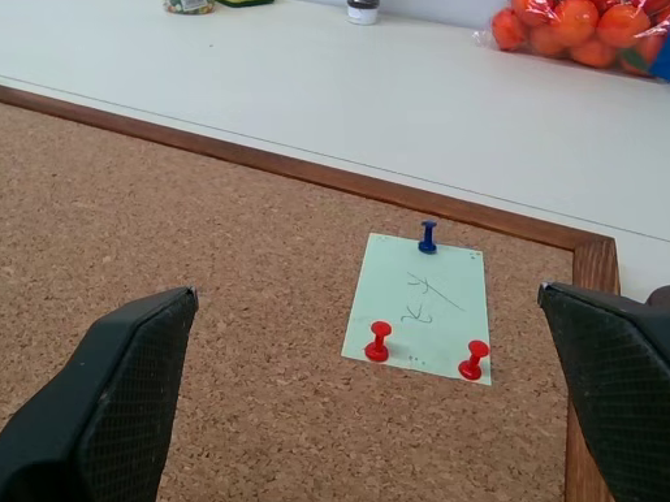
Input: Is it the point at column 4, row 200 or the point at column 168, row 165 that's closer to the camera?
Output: The point at column 4, row 200.
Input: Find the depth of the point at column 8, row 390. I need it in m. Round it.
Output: 0.15 m.
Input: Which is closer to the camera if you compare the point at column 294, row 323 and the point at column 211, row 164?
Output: The point at column 294, row 323.
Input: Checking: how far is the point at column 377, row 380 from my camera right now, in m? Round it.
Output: 0.17 m.
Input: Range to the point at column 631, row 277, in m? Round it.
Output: 0.24 m.
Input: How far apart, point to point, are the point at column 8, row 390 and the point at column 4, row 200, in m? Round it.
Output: 0.12 m.
